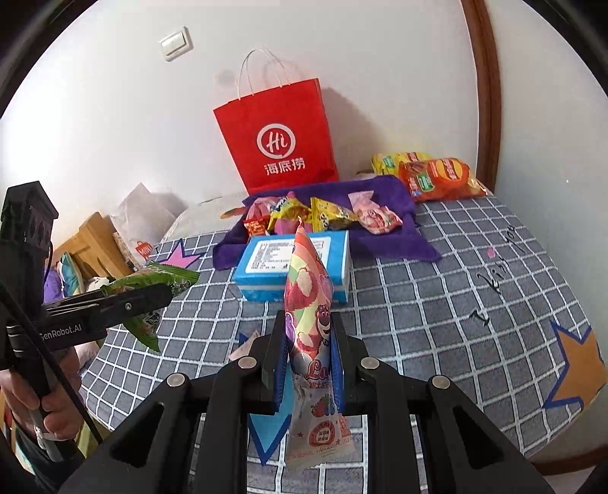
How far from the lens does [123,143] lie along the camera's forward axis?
540 millimetres

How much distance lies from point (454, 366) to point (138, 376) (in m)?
0.452

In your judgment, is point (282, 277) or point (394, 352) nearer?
point (394, 352)

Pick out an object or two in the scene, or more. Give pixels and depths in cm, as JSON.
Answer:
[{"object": "pink bear packet", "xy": [309, 311], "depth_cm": 10.3}]

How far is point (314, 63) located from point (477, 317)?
2.047 feet

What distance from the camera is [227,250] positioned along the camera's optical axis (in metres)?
0.413

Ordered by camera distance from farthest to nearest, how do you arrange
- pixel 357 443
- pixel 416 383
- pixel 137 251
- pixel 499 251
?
pixel 137 251 → pixel 499 251 → pixel 357 443 → pixel 416 383

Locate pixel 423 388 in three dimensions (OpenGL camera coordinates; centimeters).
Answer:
(4.1, -4.6, -6.7)

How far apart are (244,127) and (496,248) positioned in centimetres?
55.5

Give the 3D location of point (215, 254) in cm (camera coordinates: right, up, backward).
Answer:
(-17.8, 0.8, -42.3)

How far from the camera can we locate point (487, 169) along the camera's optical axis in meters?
0.531

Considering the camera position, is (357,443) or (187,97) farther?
(187,97)

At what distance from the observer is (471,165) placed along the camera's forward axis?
57.3 centimetres

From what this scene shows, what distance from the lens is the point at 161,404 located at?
50mm

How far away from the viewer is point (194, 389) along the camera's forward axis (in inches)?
2.54

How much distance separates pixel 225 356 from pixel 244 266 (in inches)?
5.14

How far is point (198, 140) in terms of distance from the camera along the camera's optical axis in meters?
0.569

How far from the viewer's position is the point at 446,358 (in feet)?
0.707
